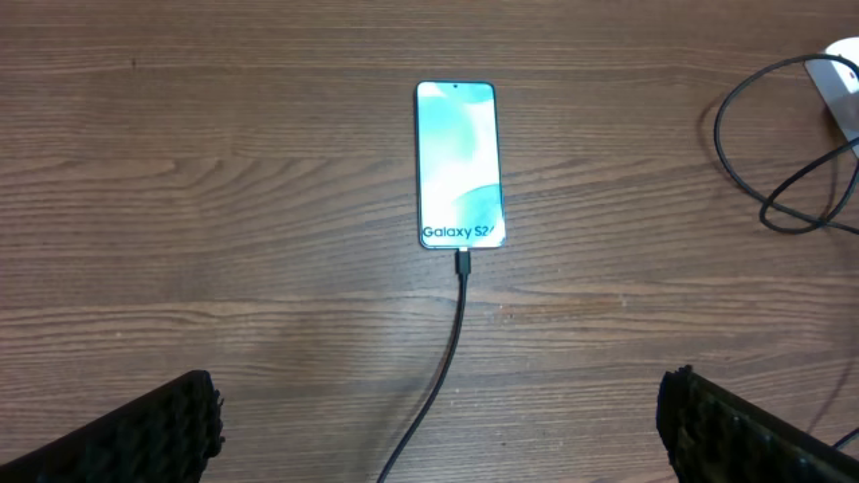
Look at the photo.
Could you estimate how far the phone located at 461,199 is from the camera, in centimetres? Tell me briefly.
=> The phone located at 461,199 sits about 39 cm away.
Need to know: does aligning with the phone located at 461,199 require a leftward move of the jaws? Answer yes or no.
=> No
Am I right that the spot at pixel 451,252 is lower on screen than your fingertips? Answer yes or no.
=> No.
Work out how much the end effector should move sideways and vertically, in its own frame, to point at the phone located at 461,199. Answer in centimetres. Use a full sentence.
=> It's 3 cm to the right and 6 cm down in the gripper's frame.
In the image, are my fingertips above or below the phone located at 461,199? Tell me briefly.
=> The fingertips appear below the phone located at 461,199 in the image.
